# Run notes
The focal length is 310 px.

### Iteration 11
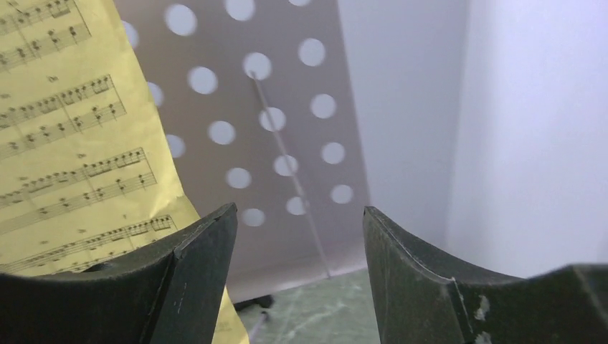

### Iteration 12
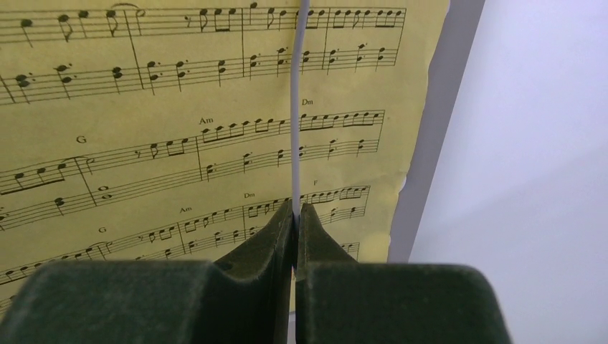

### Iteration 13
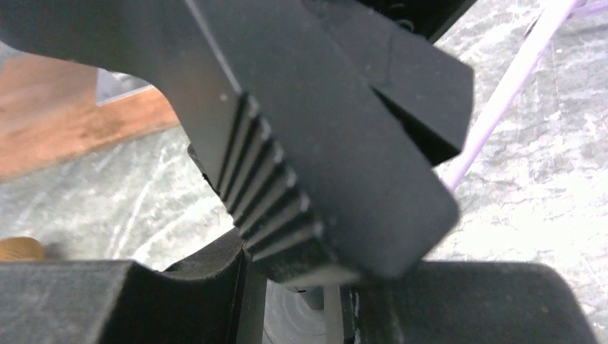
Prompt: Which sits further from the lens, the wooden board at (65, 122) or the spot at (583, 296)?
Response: the wooden board at (65, 122)

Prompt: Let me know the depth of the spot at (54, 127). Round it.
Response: ~39 cm

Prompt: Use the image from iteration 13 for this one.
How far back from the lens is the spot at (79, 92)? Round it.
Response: ~41 cm

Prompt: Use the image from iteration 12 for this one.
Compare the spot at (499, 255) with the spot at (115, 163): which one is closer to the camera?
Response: the spot at (115, 163)

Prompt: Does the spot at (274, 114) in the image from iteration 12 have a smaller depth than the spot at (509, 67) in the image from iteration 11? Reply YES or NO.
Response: YES

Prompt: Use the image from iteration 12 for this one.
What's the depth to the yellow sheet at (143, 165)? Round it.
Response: ~16 cm

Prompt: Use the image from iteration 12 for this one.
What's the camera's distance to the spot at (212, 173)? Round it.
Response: ~17 cm

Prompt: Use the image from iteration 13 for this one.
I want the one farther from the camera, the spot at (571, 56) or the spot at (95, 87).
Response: the spot at (95, 87)

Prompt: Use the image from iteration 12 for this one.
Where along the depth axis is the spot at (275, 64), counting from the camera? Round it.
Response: ~16 cm

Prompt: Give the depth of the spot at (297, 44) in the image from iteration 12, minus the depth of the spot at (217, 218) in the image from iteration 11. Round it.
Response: 4 cm

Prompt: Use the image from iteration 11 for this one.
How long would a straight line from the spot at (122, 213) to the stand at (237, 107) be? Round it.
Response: ~11 cm

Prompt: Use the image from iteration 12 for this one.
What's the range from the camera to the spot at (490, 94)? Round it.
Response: ~43 cm

